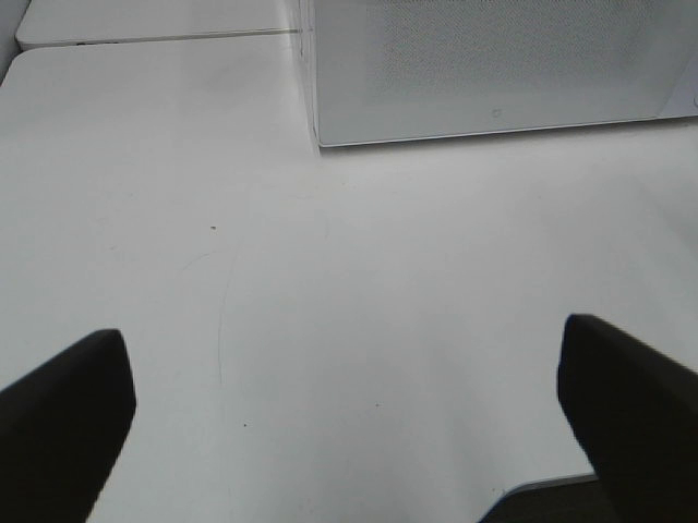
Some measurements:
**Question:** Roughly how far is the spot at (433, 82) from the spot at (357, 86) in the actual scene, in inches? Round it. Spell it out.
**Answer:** three inches

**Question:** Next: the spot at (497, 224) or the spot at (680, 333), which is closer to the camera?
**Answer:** the spot at (680, 333)

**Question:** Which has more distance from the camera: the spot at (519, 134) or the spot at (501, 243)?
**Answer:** the spot at (519, 134)

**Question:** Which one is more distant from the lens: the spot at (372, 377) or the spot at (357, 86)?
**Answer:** the spot at (357, 86)

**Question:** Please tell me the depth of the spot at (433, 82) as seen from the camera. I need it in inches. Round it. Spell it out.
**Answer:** nineteen inches

